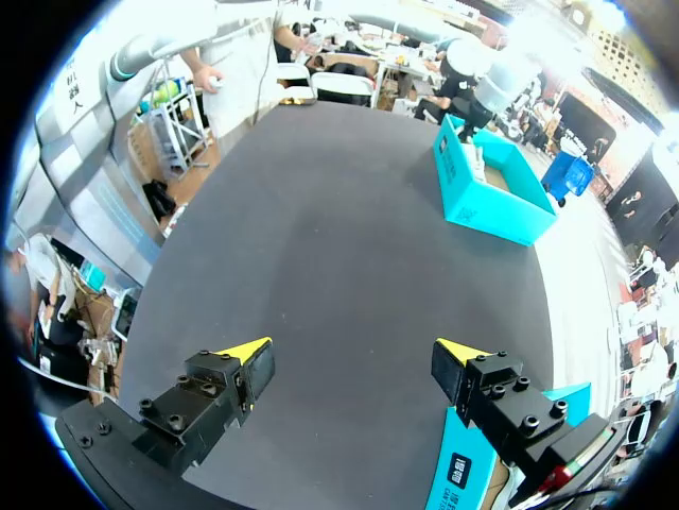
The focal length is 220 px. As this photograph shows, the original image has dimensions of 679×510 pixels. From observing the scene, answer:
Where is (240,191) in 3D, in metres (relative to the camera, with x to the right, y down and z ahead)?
(-0.279, -0.170, 0.476)

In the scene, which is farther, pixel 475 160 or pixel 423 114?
pixel 423 114

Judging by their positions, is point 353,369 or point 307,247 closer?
point 353,369

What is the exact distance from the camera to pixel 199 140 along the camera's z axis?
1.611 metres

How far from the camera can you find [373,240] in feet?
1.473

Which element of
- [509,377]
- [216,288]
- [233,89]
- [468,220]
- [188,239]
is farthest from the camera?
[233,89]

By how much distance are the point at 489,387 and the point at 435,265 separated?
0.398 meters

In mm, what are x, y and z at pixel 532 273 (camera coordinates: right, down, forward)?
(485, 33, 469)

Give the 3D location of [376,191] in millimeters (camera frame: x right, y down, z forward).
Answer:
(52, -168, 521)

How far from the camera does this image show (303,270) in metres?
0.399

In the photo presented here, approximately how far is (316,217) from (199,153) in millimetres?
2136

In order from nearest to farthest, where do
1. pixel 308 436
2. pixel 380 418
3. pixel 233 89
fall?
pixel 308 436 < pixel 380 418 < pixel 233 89

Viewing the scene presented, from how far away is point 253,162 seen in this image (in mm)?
535

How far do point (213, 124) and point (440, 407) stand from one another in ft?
4.085

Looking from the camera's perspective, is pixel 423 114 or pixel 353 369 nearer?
pixel 353 369

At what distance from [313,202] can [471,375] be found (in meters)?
0.468

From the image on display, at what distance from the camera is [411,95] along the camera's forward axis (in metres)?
2.375

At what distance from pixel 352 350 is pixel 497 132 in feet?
12.350

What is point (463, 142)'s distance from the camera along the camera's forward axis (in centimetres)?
53.2

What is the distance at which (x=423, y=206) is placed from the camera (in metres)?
0.518

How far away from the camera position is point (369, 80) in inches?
41.51

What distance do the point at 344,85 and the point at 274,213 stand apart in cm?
124.5

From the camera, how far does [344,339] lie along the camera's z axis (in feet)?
1.142
